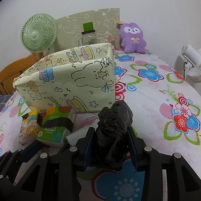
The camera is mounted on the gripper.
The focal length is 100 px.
Behind the crumpled black plastic bag at <113, 133>, at a greater camera distance, sits the surface at <50, 41>, by 0.30 meters.
The surface at <186, 93> sits 0.19 meters from the camera.
The camera's distance to the surface at <144, 115> comes out to 0.16 meters.
From the surface at <95, 160> to the crumpled black plastic bag at <113, 133> it is 0.04 meters.
Ranking the surface at <95, 160> and the surface at <185, 44> by depth, the farther comes out as the surface at <185, 44>.
Straight-line distance, the surface at <185, 44> to the surface at <50, 41>: 0.80 meters.
